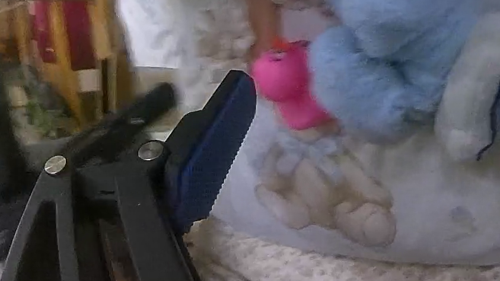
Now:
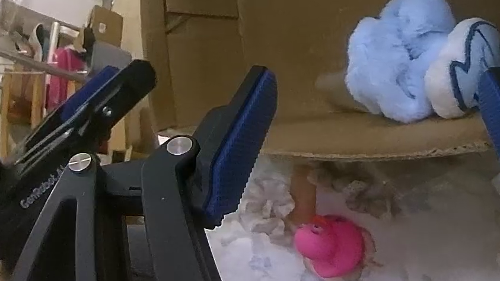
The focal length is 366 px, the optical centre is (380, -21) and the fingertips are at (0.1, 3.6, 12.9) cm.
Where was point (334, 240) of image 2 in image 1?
[302, 69]
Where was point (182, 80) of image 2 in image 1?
out of view
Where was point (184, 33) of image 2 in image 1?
out of view
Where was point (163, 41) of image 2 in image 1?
out of view
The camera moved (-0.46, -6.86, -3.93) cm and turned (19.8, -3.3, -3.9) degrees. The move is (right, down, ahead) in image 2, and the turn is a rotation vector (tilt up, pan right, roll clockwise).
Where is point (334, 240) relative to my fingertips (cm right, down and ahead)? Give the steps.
Match in image 1: (302, 69)
Lens distortion: too large to triangulate
Depth by eye ~ 19.3 cm
Right of the camera ~ -2.9 cm
Down from the camera ~ 17.0 cm
Offset = (right, down, depth) - fingertips = (-2.9, 17.0, 19.3) - (0.1, 3.6, 12.9) = (-3.0, 13.4, 6.4) cm
If I closed now, would that point be between the fingertips? no
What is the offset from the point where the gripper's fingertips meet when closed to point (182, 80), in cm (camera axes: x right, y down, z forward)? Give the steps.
Match in image 1: out of view, so can't triangulate
Depth by eye ~ 26.0 cm
Right of the camera ~ -16.2 cm
Down from the camera ~ 8.2 cm
Offset = (right, down, depth) - fingertips = (-16.2, 8.2, 26.0) - (0.1, 3.6, 12.9) = (-16.3, 4.6, 13.1) cm
If I closed now, would that point be between the fingertips? no
